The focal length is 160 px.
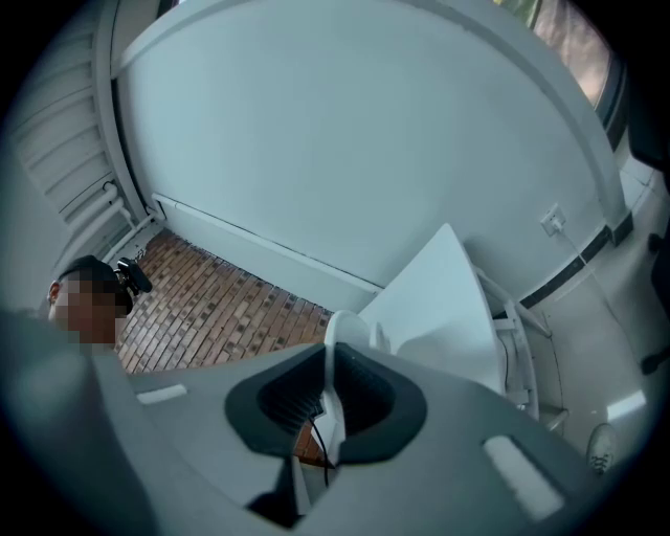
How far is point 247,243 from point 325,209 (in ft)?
1.69

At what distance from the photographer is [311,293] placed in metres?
0.95

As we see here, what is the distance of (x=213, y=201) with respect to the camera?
649mm

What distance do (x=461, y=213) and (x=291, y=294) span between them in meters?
0.99

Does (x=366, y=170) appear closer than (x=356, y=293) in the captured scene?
Yes

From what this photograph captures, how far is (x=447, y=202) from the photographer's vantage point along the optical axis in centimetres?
37.3

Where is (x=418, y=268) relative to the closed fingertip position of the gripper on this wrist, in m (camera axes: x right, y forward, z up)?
(0.247, 0.313, 0.051)

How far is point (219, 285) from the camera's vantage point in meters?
0.92

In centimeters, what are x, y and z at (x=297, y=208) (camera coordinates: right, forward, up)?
(-13.1, 55.2, 21.5)

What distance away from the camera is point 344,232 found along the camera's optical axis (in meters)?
0.57

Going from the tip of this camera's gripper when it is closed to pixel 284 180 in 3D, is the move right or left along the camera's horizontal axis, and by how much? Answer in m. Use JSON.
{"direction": "left", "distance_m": 0.160}

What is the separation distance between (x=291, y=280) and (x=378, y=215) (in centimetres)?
62.7

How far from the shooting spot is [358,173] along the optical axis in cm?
40.4

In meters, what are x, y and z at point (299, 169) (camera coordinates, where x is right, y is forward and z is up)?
(-0.105, 0.442, 0.307)

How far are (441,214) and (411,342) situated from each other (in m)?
0.37

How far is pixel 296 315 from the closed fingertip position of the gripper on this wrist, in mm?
923

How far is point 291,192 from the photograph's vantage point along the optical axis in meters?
0.51

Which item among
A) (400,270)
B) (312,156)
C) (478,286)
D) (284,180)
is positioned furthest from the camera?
(400,270)

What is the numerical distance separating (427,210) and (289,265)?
2.169 feet

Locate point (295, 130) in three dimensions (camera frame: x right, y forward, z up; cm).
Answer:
(-10.7, 35.8, 38.7)

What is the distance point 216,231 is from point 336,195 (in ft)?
2.60

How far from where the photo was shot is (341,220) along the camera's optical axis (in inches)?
21.02

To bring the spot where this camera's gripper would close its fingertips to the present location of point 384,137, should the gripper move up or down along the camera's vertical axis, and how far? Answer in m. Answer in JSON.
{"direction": "up", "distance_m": 0.375}

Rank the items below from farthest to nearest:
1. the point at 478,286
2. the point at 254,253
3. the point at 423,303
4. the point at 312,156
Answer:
the point at 254,253 → the point at 312,156 → the point at 423,303 → the point at 478,286

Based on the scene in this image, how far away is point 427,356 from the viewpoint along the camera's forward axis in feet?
0.80

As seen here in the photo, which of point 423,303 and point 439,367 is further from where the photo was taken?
point 423,303

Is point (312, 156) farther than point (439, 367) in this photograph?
Yes
